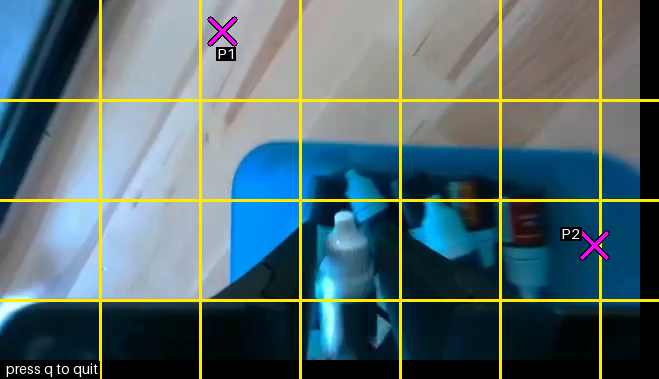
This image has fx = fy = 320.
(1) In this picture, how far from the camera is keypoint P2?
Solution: 13.1 cm
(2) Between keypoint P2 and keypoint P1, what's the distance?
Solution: 21.9 cm
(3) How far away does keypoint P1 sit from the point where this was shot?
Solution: 19.6 cm
